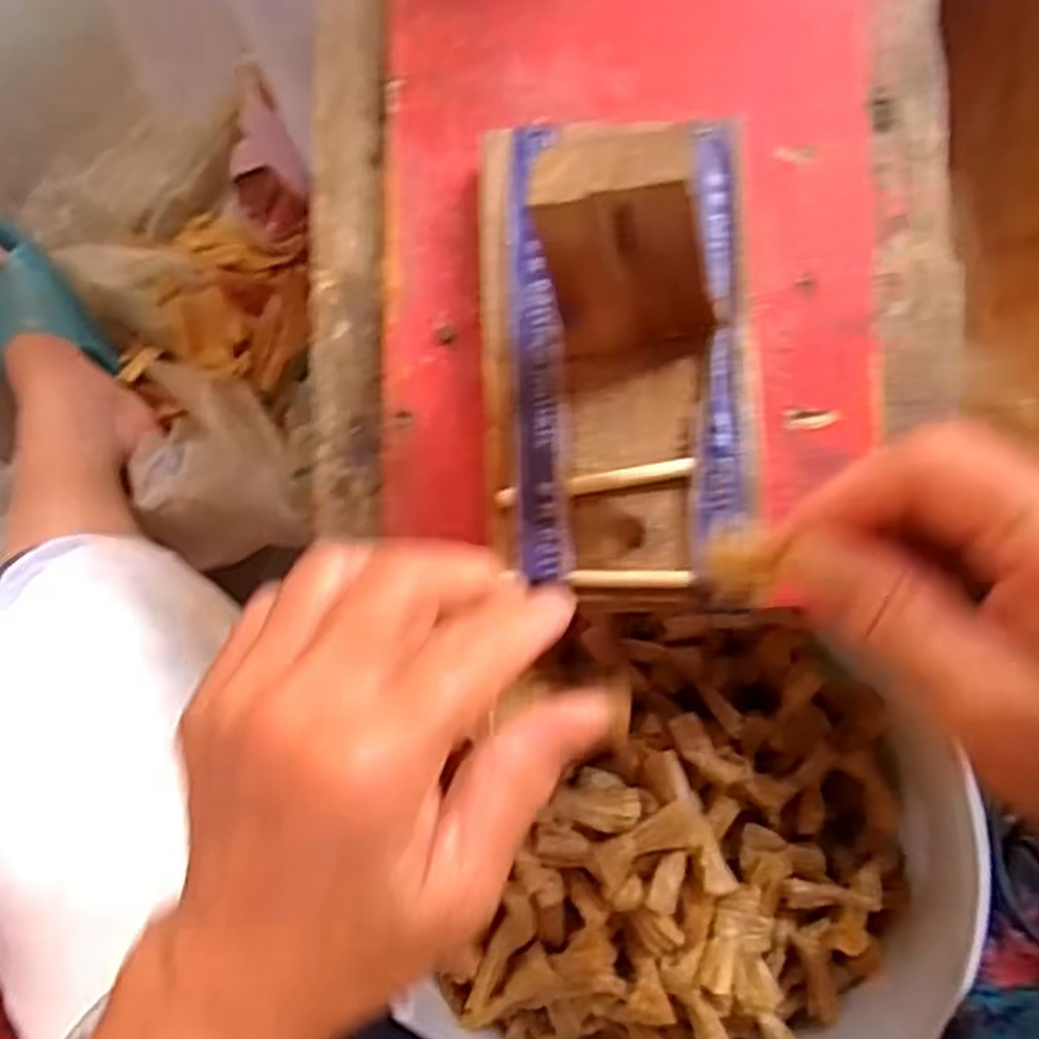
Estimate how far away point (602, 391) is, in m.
0.22
